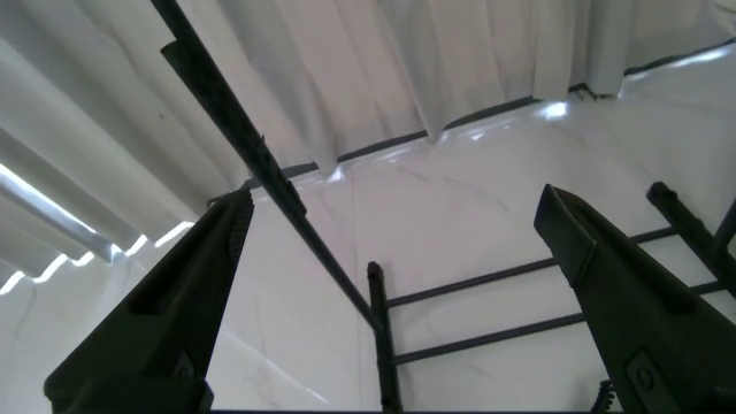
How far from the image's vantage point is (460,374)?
2.520 feet

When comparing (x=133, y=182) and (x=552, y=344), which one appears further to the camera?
(x=133, y=182)

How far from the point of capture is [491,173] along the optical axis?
109.6 cm

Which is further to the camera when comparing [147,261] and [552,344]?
[147,261]

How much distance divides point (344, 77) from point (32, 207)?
1178mm

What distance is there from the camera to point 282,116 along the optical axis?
1209 mm

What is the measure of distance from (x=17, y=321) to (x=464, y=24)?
187.7 cm

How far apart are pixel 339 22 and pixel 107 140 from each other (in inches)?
31.12

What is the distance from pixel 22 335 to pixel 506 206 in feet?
5.576

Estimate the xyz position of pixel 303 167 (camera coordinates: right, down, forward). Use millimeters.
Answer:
(-226, -161, 1363)

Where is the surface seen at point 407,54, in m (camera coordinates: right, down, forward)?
(0.128, -0.464, 1.094)

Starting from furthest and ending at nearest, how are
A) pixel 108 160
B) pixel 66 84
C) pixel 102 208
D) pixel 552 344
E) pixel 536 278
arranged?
pixel 102 208 → pixel 108 160 → pixel 66 84 → pixel 536 278 → pixel 552 344

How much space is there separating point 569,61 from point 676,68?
0.346 meters

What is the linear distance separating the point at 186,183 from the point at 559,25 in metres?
1.314

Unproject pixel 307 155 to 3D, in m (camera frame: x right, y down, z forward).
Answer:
(-0.203, -0.197, 1.323)

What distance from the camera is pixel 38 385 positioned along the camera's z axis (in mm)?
1131

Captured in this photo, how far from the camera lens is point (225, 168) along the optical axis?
4.497ft

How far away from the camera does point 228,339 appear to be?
101.5cm

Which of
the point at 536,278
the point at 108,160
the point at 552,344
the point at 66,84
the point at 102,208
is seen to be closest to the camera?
the point at 552,344

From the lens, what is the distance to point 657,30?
1068mm

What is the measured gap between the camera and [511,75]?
118.3cm

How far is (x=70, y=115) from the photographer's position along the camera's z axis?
1060mm
